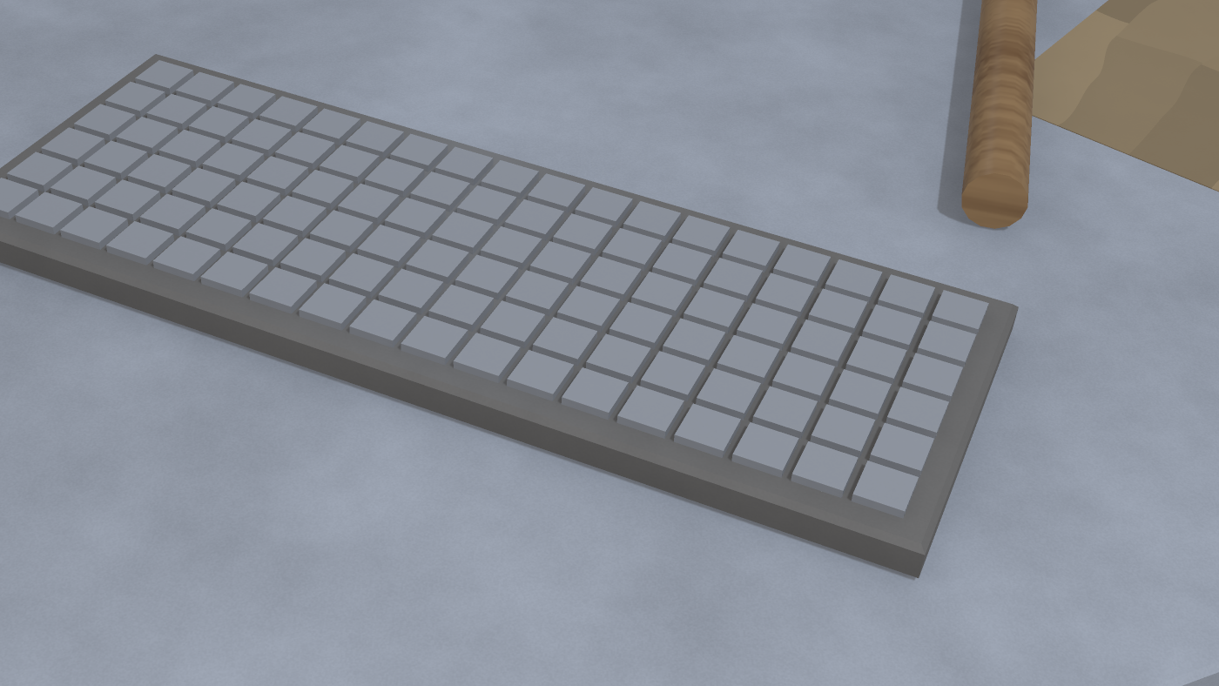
How far does the camera sit from the spot at (303, 170) in centimeters? Leave out the unit.
58.9
What's the straight distance from the spot at (124, 289) over to the spot at (303, 170) in centimeters? Leave out the unit.
8.3
Estimate how far the keyboard at (521, 301) lies from the spot at (292, 268) in the physical scene. (in centimeters) Leave out the unit.
7.9
quick q: the keyboard at (521, 301) under 100 cm from the cam? Yes or no?
Yes
how far is it the spot at (682, 279) to the spot at (408, 224)
(in centimeters) Leave out the unit.
9.9
At what distance from the camera does the spot at (37, 145) appear in centimeters? Leave out the unit.
59.6
From the camera, how far is the spot at (136, 277) in centimeters? Leave out the unit.
53.9
From the camera, how far is the spot at (124, 289) in centimeters? Leave out the unit.
54.2
